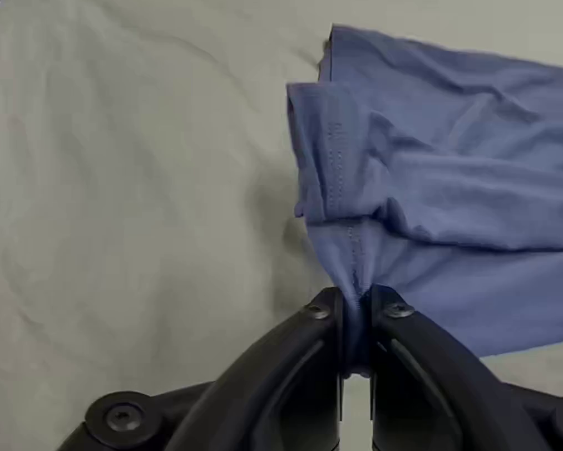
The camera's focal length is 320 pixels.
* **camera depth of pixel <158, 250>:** 19.7 cm.
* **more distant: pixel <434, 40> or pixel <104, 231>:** Pixel <434, 40>.
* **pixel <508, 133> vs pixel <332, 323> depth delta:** 9.6 cm.
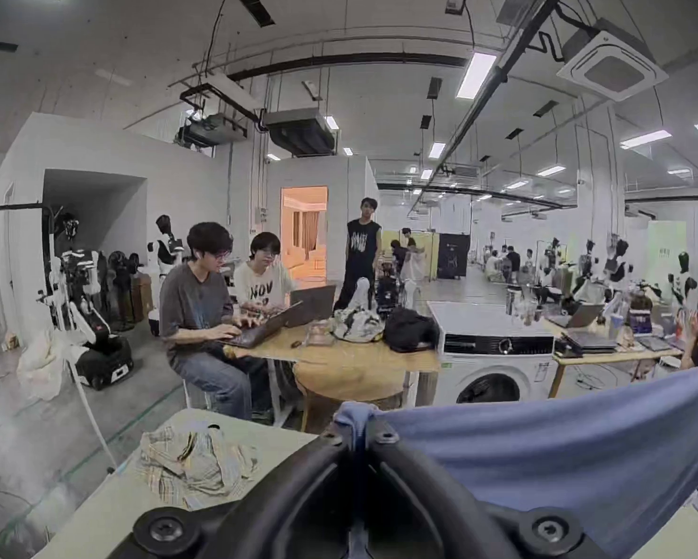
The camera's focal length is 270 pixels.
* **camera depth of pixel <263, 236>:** 178.4 cm.
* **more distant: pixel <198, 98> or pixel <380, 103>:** Pixel <380, 103>.
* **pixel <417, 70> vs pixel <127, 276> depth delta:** 131.0 cm.
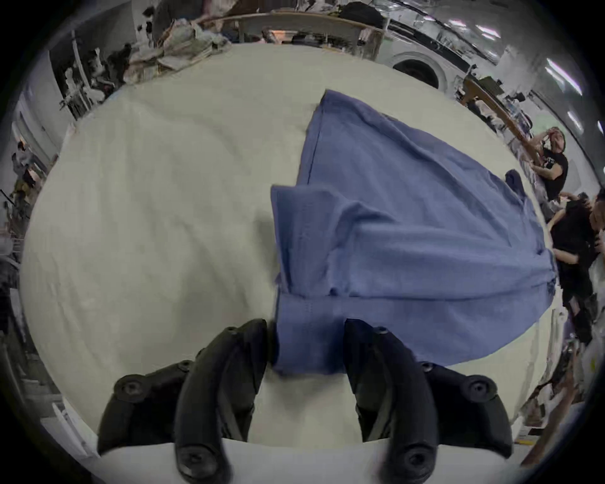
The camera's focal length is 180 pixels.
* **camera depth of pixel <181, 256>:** 10.6 cm.
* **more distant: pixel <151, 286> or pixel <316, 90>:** Pixel <316, 90>.
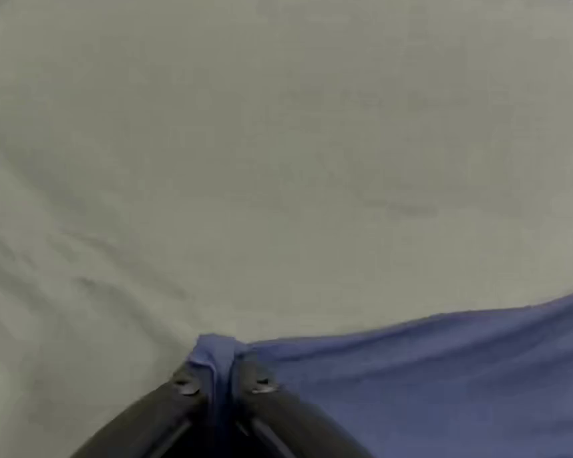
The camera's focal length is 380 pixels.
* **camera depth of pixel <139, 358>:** 15.5 cm.
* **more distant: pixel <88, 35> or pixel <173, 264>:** Pixel <88, 35>.
